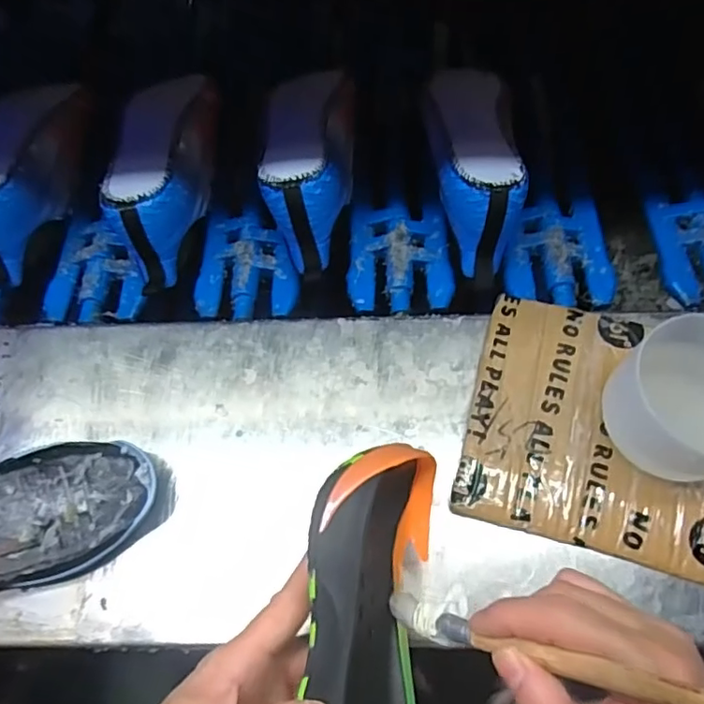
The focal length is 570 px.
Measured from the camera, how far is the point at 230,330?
46.6 cm

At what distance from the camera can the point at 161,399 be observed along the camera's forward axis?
444 millimetres

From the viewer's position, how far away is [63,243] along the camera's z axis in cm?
56.3

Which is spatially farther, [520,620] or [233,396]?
[233,396]

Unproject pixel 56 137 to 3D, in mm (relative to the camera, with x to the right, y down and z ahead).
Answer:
(-288, -210, 554)

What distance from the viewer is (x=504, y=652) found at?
0.839 feet

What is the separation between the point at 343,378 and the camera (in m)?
0.439

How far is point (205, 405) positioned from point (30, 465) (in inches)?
5.04

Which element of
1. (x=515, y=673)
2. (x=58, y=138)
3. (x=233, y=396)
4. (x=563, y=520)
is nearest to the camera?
(x=515, y=673)

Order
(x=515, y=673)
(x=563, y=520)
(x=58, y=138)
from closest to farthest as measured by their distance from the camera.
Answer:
(x=515, y=673), (x=563, y=520), (x=58, y=138)

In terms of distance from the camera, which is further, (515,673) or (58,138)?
(58,138)

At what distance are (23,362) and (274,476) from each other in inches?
9.21

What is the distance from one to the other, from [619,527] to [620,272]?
341 millimetres

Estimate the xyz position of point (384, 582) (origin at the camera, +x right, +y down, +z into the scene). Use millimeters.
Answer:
(18, 132, 325)

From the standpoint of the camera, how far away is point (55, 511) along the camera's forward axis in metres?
0.401

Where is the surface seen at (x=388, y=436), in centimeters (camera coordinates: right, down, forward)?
(2.6, 6.2, 41.7)

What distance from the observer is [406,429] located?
16.50 inches

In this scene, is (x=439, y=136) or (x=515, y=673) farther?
(x=439, y=136)

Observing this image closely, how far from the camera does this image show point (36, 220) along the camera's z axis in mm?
522

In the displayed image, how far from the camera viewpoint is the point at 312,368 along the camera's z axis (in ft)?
1.459

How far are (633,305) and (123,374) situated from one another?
0.505m

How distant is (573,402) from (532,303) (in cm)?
8.6

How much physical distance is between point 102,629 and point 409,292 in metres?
0.347
